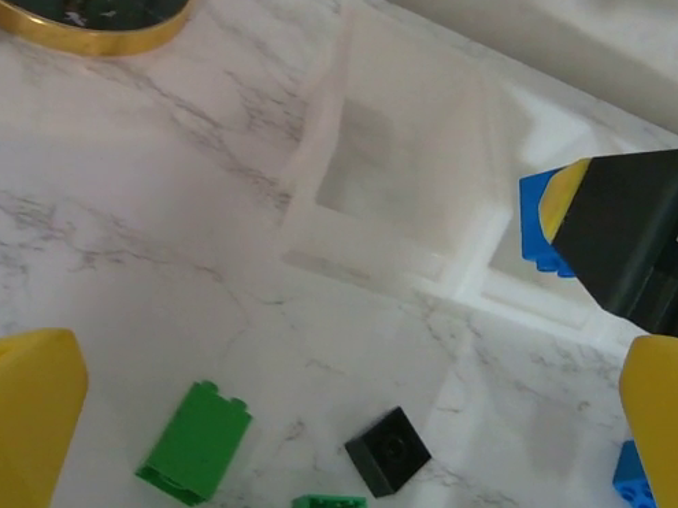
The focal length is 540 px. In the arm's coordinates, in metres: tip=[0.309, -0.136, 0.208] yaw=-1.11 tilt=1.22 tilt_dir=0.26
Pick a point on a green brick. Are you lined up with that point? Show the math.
Green brick: at (186, 466)
Going straight down, the gripper lands at: (138, 498)
Error right in the image ≈ 0.012 m
Error up in the image ≈ 0.010 m
Image right, in the arm's axes = (cos(yaw), sin(yaw)) = (cos(-1.11), sin(-1.11)) = (0.445, -0.896)
Image up, in the arm's axes = (-sin(yaw), cos(yaw)) = (0.896, 0.445)
Move = error right × image right + error up × image up = 0.012 × (0.445, -0.896) + 0.010 × (0.896, 0.445) = (0.014, -0.006) m
Goal = tip + move = (0.309, -0.136) + (0.014, -0.006) = (0.323, -0.142) m
Length of the move = √(0.014² + (-0.006)²) = 0.015 m
Lined up (within 0.02 m)? 0.015 < 0.02, so yes
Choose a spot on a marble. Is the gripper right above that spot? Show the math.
Marble: at (97, 196)
Going straight down, the gripper lands at: (138, 498)
Error right in the image ≈ -0.057 m
Error up in the image ≈ 0.146 m
Image right, in the arm's axes = (cos(yaw), sin(yaw)) = (cos(-1.11), sin(-1.11)) = (0.445, -0.896)
Image up, in the arm's axes = (-sin(yaw), cos(yaw)) = (0.896, 0.445)
Move = error right × image right + error up × image up = -0.057 × (0.445, -0.896) + 0.146 × (0.896, 0.445) = (0.105, 0.116) m
Goal = tip + move = (0.309, -0.136) + (0.105, 0.116) = (0.414, -0.020) m
Length of the move = √(0.105² + 0.116²) = 0.156 m
Lined up (within 0.02 m)? 0.156 ≥ 0.02, so no
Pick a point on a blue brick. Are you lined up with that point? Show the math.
Blue brick: at (630, 479)
Going straight down, the gripper lands at: (138, 498)
Error right in the image ≈ 0.306 m
Error up in the image ≈ 0.031 m
Image right, in the arm's axes = (cos(yaw), sin(yaw)) = (cos(-1.11), sin(-1.11)) = (0.445, -0.896)
Image up, in the arm's axes = (-sin(yaw), cos(yaw)) = (0.896, 0.445)
Move = error right × image right + error up × image up = 0.306 × (0.445, -0.896) + 0.031 × (0.896, 0.445) = (0.164, -0.260) m
Goal = tip + move = (0.309, -0.136) + (0.164, -0.260) = (0.473, -0.396) m
Length of the move = √(0.164² + (-0.260)²) = 0.307 m
Lined up (within 0.02 m)? 0.307 ≥ 0.02, so no
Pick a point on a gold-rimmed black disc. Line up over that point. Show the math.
Gold-rimmed black disc: at (117, 3)
Going straight down, the gripper lands at: (138, 498)
Error right in the image ≈ -0.086 m
Error up in the image ≈ 0.281 m
Image right, in the arm's axes = (cos(yaw), sin(yaw)) = (cos(-1.11), sin(-1.11)) = (0.445, -0.896)
Image up, in the arm's axes = (-sin(yaw), cos(yaw)) = (0.896, 0.445)
Move = error right × image right + error up × image up = -0.086 × (0.445, -0.896) + 0.281 × (0.896, 0.445) = (0.214, 0.202) m
Goal = tip + move = (0.309, -0.136) + (0.214, 0.202) = (0.523, 0.066) m
Length of the move = √(0.214² + 0.202²) = 0.294 m
Already lined up (within 0.02 m)? 0.294 ≥ 0.02, so no
